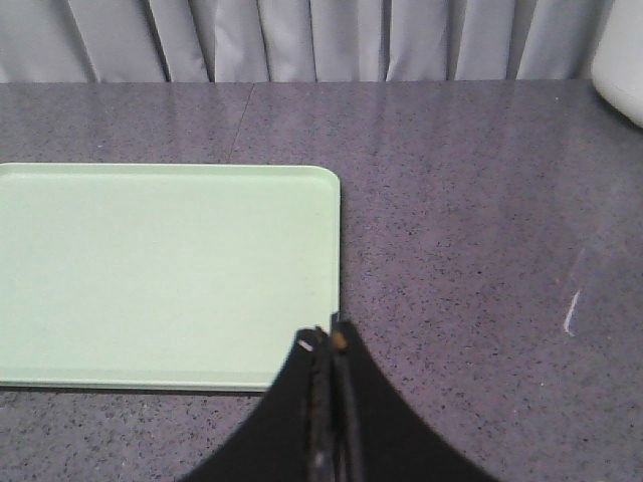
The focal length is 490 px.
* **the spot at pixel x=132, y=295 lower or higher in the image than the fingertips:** higher
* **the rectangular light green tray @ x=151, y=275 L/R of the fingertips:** left
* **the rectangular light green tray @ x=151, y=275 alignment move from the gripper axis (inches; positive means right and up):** [-5.5, -4.1]
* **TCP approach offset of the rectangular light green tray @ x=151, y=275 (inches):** 10.2
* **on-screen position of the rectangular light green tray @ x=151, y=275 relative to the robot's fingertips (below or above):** above
